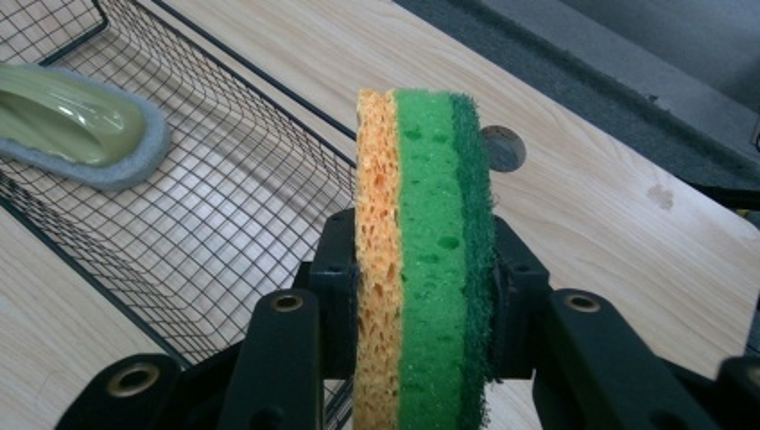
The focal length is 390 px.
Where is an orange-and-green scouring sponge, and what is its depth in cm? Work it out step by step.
Position in the image: (423, 190)
Edge pixels: (357, 259), (491, 260)
Apparent size = √((491 - 357)² + (260 - 259)²) = 134 px
Physical size ≈ 2.7 cm
Distance = focal length · physical size / apparent size = 390 · 2.7 / 134 = 7.9 cm
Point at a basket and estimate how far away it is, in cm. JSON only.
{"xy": [189, 244], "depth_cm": 28.8}
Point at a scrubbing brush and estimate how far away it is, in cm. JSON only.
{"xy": [83, 129], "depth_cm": 27.7}
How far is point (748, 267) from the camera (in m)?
0.336
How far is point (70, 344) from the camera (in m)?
0.255
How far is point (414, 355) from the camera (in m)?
0.073
